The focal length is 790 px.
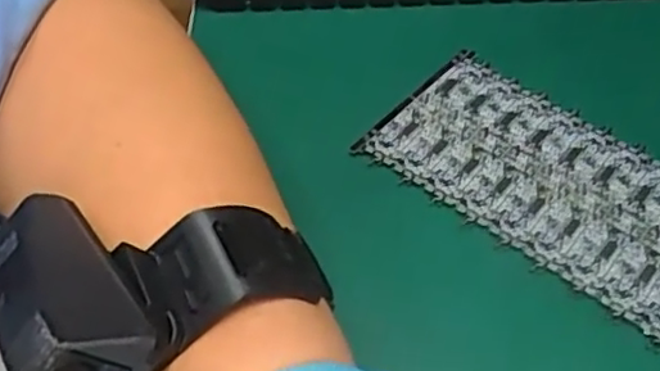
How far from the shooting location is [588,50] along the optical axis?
425 mm

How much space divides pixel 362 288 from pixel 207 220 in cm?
8.9

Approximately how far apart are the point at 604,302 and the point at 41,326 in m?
0.200

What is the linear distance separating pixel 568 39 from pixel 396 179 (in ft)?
0.510

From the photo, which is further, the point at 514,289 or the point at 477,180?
the point at 477,180

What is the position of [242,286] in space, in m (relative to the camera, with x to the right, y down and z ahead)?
(-0.023, 0.027, 0.207)

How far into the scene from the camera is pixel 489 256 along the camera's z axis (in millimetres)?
303

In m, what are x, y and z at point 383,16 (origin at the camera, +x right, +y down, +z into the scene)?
(0.027, -0.086, 0.395)

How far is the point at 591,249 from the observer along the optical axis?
301 millimetres

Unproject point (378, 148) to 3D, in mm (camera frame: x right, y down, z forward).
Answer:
(20, -16, 333)

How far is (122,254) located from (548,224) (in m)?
0.169

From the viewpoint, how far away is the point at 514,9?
0.401 metres

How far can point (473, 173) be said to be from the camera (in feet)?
1.062

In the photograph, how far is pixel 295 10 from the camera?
15.44 inches

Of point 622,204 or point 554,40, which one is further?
point 554,40

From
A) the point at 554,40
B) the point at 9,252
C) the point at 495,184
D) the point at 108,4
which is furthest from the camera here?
the point at 554,40

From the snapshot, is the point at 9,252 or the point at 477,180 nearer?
the point at 9,252

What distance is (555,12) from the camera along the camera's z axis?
40.6cm

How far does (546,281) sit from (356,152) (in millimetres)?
93

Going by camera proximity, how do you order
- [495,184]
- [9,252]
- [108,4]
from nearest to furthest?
[9,252] < [108,4] < [495,184]

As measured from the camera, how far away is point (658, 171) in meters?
0.324

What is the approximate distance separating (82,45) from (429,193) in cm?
14.6

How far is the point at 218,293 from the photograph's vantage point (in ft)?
0.685
